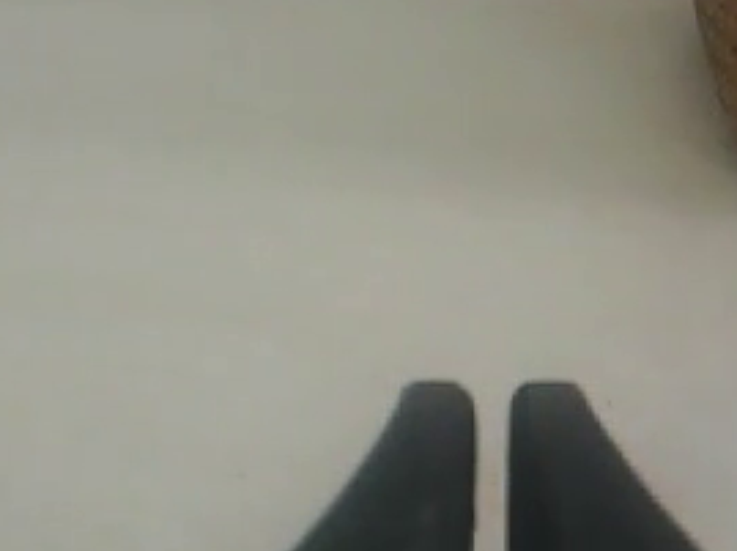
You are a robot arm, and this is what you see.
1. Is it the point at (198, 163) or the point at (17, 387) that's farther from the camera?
The point at (198, 163)
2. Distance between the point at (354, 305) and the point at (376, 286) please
0.5 inches
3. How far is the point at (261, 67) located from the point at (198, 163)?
3.0 inches
